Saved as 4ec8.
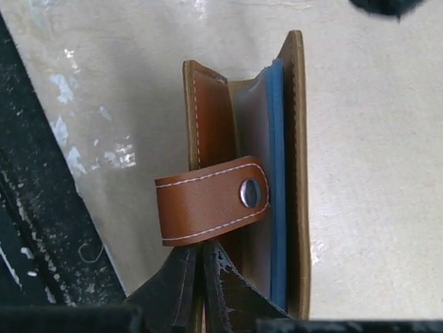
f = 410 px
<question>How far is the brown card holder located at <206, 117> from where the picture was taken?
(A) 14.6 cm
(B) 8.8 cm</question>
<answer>A</answer>
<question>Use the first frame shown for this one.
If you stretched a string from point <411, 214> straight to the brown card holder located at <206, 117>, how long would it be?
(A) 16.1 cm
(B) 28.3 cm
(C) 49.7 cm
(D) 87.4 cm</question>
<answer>A</answer>
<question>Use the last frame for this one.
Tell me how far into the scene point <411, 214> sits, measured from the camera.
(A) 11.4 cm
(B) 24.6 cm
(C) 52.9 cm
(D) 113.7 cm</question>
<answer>B</answer>
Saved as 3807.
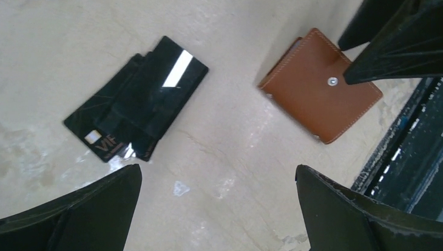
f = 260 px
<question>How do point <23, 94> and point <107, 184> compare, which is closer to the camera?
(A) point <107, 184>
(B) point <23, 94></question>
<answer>A</answer>
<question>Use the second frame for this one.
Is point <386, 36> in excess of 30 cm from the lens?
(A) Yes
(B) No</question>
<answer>B</answer>
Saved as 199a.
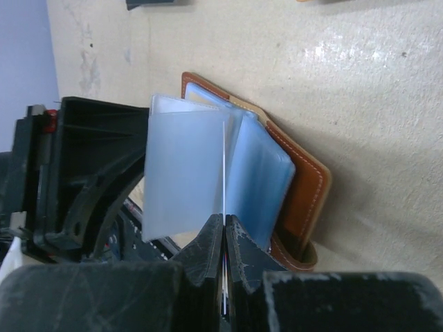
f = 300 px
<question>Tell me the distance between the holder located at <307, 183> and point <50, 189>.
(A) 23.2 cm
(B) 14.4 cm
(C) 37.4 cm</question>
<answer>B</answer>
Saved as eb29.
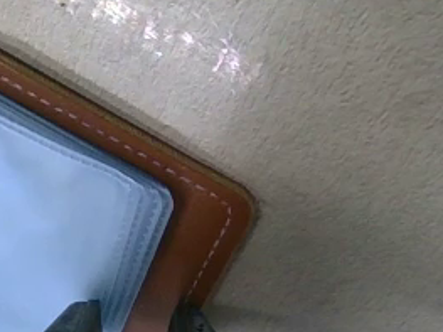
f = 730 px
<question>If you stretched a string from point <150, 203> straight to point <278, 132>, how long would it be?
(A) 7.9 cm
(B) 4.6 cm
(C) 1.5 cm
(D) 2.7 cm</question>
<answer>D</answer>
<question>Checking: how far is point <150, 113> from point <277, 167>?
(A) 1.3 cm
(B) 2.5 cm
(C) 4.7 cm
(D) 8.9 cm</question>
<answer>B</answer>
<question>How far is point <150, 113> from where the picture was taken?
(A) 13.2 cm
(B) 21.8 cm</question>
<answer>A</answer>
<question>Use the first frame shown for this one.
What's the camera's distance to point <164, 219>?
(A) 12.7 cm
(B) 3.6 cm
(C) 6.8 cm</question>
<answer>A</answer>
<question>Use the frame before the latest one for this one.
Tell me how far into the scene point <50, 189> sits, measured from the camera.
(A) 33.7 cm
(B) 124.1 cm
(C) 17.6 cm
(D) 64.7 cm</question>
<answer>C</answer>
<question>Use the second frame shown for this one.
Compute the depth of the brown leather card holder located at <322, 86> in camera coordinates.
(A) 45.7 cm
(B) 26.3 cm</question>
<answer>B</answer>
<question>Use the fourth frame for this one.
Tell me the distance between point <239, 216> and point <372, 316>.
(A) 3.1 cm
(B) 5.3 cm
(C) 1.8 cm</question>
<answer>A</answer>
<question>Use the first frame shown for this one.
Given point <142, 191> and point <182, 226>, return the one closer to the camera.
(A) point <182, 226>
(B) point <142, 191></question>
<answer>A</answer>
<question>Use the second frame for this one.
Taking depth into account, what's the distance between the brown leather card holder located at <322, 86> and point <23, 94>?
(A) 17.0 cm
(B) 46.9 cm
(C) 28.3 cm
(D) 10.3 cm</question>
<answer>C</answer>
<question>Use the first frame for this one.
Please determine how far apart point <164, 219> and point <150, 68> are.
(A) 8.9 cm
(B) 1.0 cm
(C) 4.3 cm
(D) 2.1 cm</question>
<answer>A</answer>
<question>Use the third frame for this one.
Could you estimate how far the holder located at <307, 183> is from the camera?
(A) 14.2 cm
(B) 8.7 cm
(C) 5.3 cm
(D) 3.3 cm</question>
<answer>A</answer>
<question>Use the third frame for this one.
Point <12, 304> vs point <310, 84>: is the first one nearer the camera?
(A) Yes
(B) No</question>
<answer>A</answer>
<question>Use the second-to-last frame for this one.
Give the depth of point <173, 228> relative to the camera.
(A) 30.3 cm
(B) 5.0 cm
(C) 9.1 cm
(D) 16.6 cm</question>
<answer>D</answer>
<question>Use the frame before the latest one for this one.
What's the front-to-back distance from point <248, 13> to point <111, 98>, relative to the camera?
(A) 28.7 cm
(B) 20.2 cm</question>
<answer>B</answer>
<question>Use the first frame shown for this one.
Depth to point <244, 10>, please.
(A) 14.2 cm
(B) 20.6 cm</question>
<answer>B</answer>
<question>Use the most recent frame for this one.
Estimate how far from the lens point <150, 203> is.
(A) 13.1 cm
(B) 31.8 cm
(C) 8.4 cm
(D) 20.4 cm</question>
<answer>A</answer>
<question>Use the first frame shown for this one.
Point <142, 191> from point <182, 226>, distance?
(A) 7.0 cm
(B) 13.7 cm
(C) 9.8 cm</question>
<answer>A</answer>
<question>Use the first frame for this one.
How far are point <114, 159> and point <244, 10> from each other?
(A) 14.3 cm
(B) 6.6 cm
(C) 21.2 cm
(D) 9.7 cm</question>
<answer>D</answer>
